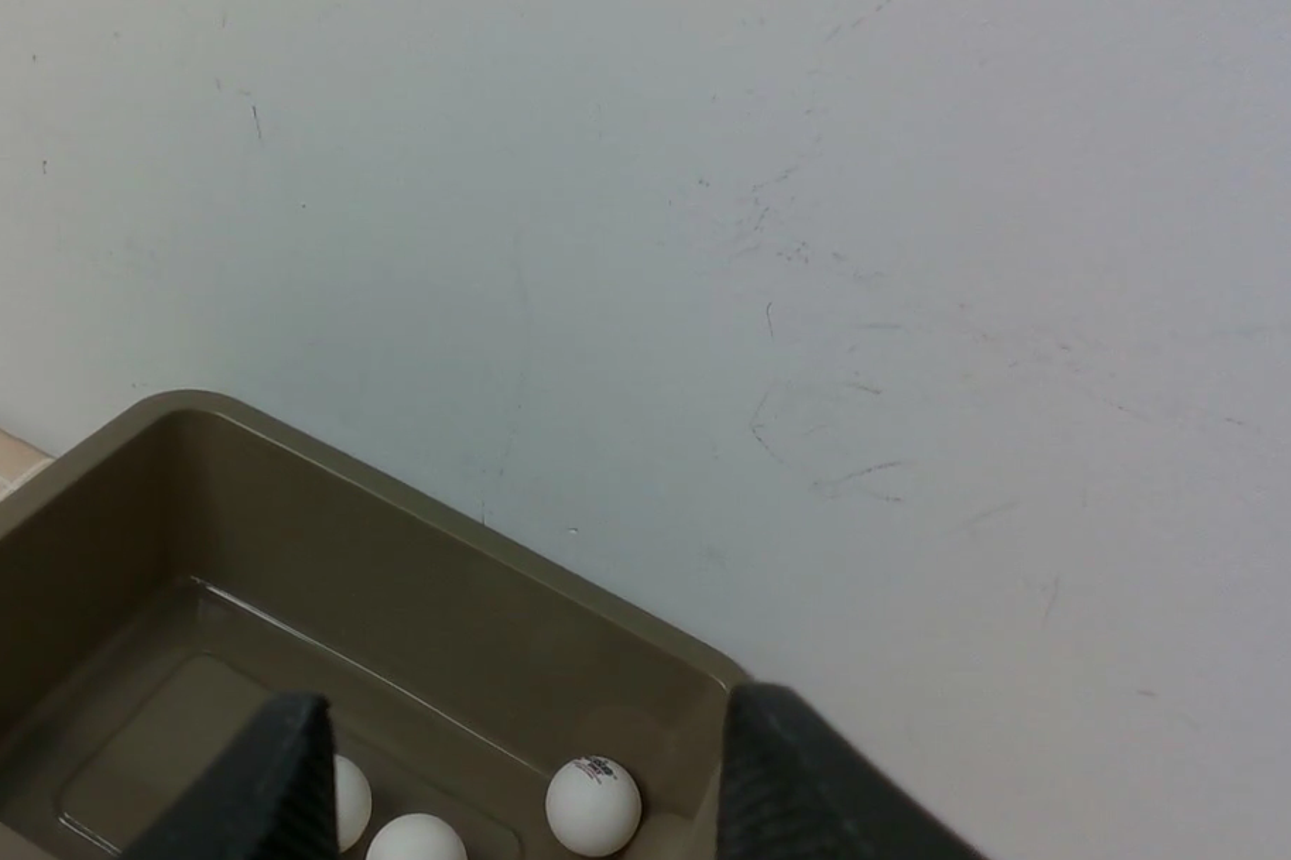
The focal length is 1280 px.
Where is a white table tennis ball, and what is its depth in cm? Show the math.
Pixel: (591, 802)
Edge pixels: (558, 771), (628, 841)
Apparent size = sqrt((628 - 558)^2 + (841 - 771)^2) = 99 px
Physical size: about 4.0 cm
Depth = focal length * physical size / apparent size = 1280 * 4.0 / 99 = 51.7 cm
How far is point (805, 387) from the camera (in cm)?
45.1
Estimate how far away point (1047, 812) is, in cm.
50.4
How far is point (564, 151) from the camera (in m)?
0.443
